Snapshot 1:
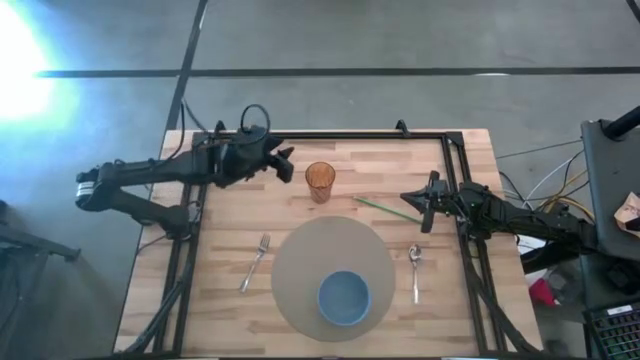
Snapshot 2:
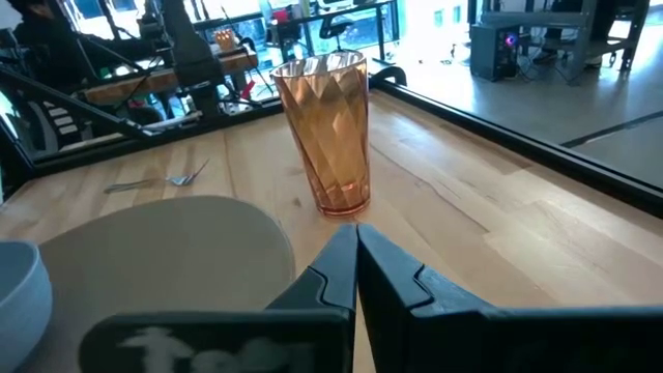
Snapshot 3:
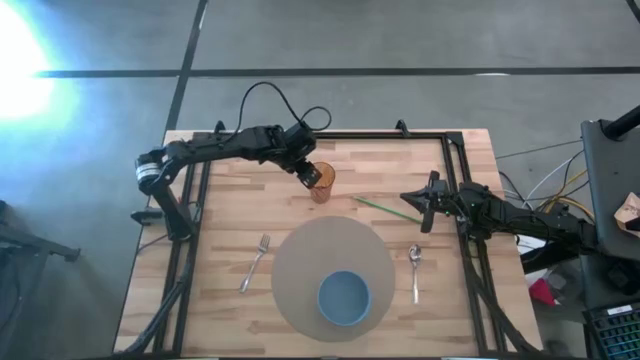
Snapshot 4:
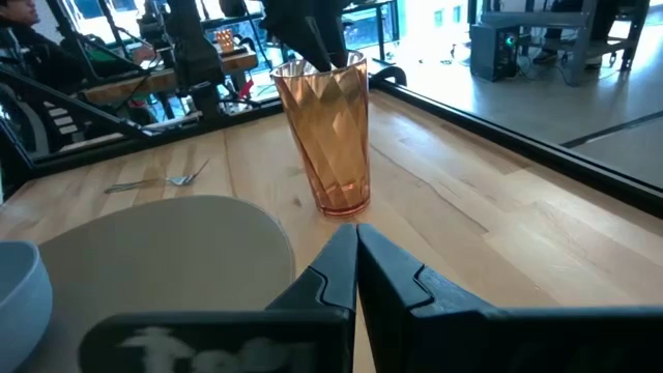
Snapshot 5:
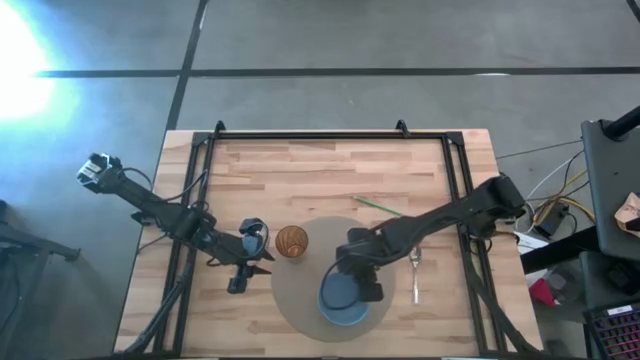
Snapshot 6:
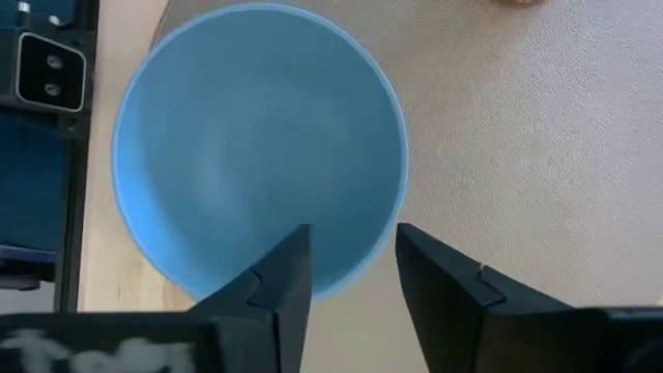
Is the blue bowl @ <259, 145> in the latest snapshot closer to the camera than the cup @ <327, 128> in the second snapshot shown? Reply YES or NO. YES.
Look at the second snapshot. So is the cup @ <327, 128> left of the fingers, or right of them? Left.
